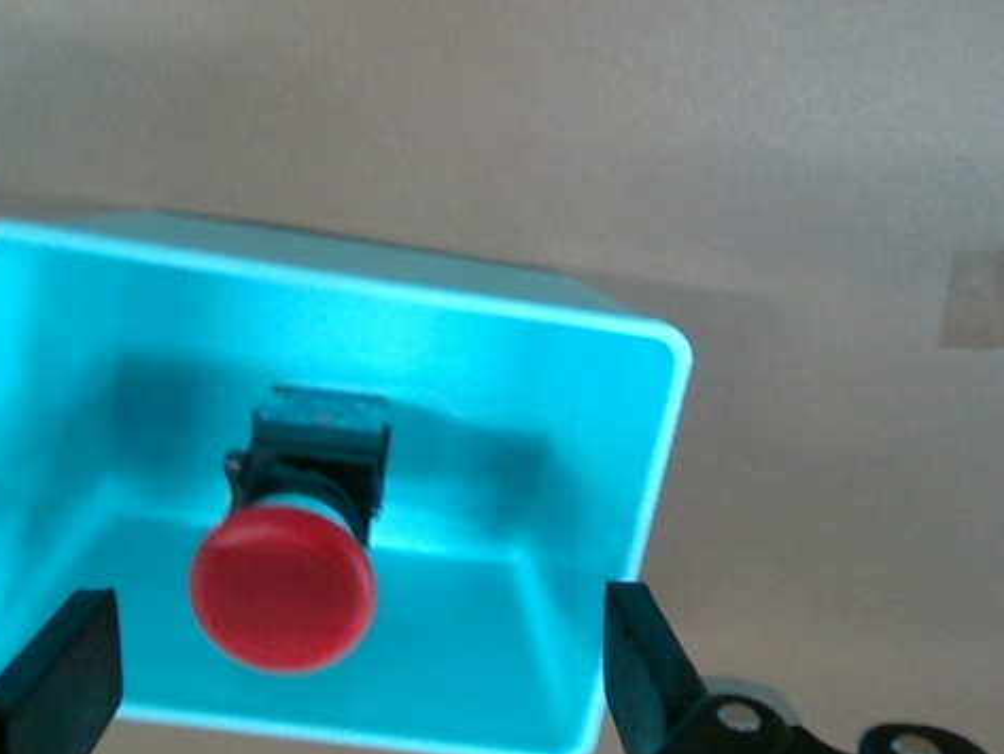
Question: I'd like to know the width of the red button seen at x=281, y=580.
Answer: Around 3.7 centimeters.

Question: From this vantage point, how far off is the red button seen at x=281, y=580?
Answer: Around 16.3 centimeters.

